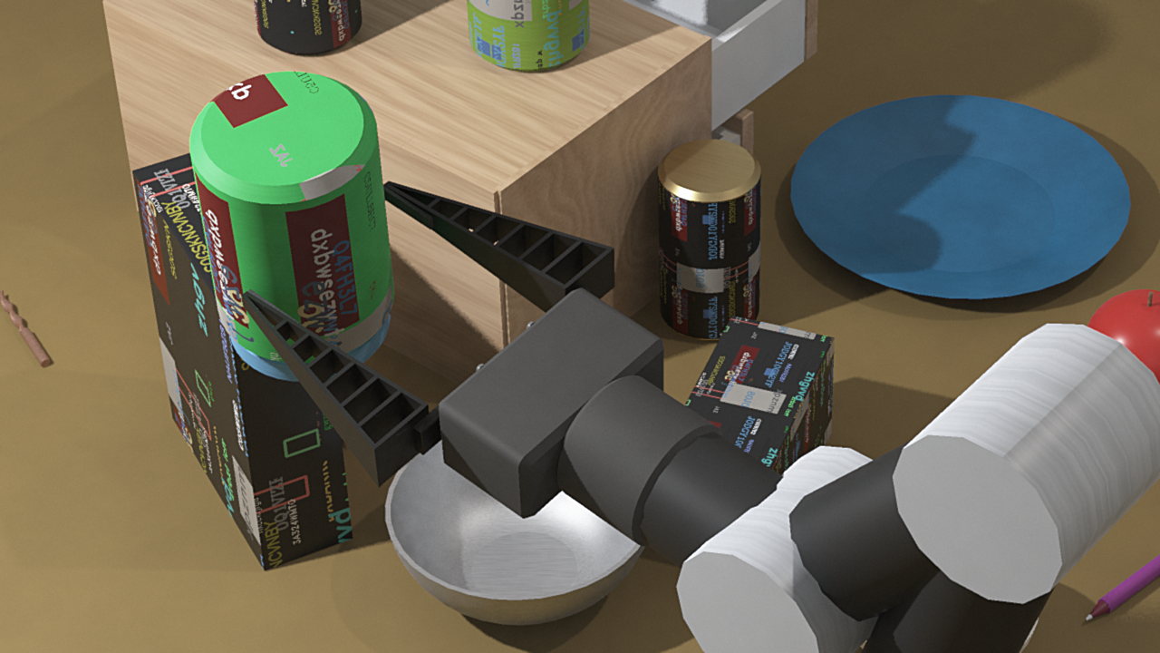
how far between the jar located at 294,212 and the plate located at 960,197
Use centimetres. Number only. 78
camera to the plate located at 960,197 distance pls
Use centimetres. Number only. 198
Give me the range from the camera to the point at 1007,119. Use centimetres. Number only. 203
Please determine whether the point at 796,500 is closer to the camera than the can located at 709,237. Yes
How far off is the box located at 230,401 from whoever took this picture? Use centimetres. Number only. 166
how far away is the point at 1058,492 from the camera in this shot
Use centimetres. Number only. 107
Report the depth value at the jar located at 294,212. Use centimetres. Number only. 131
